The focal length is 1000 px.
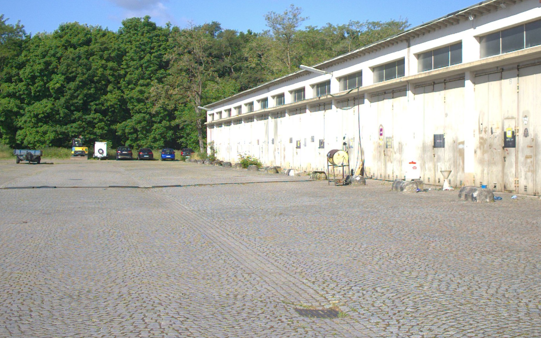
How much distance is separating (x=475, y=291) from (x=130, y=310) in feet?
12.4

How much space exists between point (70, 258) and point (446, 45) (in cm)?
2341

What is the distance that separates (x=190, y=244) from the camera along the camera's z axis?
51.8ft

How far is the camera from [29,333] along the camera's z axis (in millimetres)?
8107

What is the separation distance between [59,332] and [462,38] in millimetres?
26706

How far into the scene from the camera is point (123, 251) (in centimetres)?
1447

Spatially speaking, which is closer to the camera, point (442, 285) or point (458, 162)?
point (442, 285)

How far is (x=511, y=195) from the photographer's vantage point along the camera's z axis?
92.3ft

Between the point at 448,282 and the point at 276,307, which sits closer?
the point at 276,307

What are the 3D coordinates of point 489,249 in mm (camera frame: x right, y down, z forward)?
(3159, 1161, 14500)

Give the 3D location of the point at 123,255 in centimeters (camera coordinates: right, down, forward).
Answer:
(-205, 120, 1398)

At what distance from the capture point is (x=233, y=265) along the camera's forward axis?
1331 centimetres

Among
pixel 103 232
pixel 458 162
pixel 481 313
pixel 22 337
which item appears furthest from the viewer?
pixel 458 162

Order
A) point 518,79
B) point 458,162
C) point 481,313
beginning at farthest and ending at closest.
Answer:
point 458,162 → point 518,79 → point 481,313

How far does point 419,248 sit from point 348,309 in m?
4.90

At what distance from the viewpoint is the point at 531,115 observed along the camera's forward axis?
28016 mm

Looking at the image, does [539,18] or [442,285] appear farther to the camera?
[539,18]

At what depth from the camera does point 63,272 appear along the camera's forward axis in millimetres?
12038

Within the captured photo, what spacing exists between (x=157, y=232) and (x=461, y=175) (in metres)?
17.8

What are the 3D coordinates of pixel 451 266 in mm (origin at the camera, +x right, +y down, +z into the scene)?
(2305, 1228, 12763)

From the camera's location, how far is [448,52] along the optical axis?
3485 centimetres

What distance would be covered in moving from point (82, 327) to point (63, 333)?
303 millimetres

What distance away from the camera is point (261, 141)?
247ft
